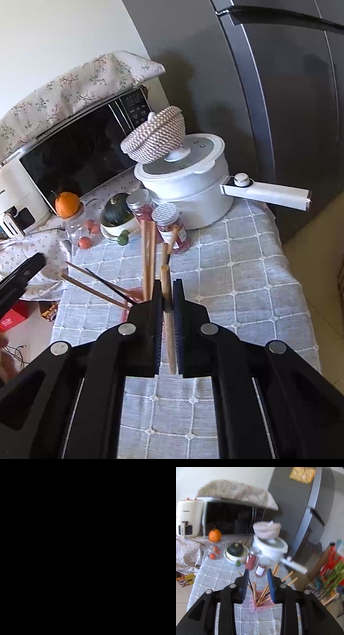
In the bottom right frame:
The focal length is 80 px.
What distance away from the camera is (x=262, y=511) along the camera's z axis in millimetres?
590

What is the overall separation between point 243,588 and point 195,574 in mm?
694

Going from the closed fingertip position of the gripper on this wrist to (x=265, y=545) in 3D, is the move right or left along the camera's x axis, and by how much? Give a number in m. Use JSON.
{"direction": "right", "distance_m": 0.034}

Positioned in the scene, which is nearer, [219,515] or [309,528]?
[219,515]

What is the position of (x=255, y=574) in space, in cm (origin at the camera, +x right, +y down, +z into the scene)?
(-2.4, 14.1, 46.9)

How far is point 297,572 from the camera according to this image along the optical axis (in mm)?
1093

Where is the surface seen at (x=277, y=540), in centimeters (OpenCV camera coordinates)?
(12.8, -7.7, 56.0)

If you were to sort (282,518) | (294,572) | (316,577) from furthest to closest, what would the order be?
(294,572)
(282,518)
(316,577)

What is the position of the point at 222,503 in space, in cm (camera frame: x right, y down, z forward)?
(-23.8, -30.2, 39.5)

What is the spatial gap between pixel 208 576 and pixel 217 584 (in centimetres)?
7.0

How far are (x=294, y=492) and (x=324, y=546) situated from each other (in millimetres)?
2397

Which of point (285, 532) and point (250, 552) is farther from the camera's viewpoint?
point (285, 532)

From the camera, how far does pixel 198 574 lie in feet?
1.10

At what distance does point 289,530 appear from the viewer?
64.9cm

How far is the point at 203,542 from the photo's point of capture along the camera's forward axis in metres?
0.48

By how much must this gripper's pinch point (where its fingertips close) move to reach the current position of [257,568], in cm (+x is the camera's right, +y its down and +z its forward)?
(-1.0, 6.0, 31.3)

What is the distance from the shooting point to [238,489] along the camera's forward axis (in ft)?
1.23

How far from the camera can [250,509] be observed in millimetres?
530

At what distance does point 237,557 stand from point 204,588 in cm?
26.5

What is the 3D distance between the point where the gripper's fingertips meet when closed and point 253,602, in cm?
18.6

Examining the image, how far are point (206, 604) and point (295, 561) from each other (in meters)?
0.83

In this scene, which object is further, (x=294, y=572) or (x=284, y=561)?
(x=294, y=572)

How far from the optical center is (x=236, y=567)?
0.48 metres

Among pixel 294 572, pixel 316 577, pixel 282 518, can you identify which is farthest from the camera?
pixel 294 572

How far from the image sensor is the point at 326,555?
80.2 centimetres

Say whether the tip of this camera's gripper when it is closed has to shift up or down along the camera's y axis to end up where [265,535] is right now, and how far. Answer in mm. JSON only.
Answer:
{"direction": "up", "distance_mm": 125}

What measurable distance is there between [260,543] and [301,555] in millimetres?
560
